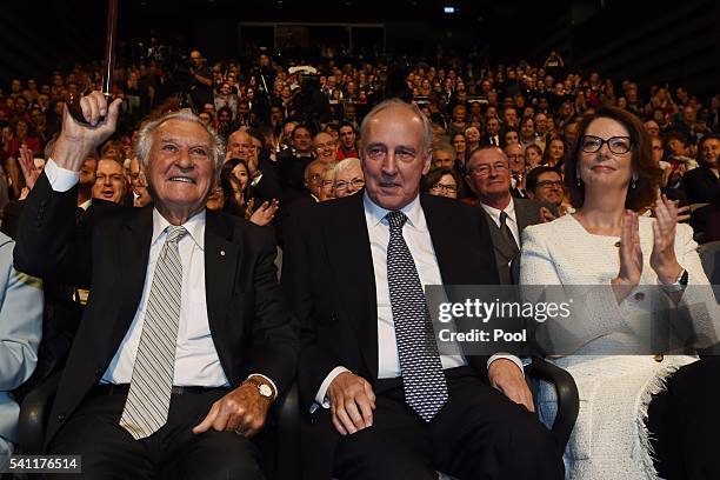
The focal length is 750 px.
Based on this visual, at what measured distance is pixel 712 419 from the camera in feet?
5.69

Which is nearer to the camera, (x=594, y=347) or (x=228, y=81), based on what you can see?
(x=594, y=347)

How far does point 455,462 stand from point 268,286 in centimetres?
70

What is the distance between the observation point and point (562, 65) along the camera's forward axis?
585 inches

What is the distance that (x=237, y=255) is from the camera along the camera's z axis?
81.7 inches

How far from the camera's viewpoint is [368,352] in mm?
2008

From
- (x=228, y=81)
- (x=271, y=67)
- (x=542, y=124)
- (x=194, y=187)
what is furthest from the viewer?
(x=271, y=67)

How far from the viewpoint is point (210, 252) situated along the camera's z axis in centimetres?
205

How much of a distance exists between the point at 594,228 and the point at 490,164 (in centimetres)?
139

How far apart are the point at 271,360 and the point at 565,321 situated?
837 millimetres

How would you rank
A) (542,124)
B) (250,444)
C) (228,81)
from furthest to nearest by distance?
1. (228,81)
2. (542,124)
3. (250,444)

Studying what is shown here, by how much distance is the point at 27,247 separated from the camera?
1804 millimetres

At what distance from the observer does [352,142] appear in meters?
6.43

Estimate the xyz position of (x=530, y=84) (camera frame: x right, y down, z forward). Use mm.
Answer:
(2852, -2616, 12617)

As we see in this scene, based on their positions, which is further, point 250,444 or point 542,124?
point 542,124

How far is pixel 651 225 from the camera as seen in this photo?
233 centimetres

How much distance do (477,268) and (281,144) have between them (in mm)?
5165

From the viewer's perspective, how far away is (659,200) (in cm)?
202

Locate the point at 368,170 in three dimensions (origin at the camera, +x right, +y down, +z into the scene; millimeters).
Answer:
(26, -205, 2199)

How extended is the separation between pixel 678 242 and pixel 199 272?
54.4 inches

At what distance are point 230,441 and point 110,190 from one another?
7.81ft

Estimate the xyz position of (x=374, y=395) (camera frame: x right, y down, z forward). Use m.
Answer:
(0.04, 0.39, 1.90)
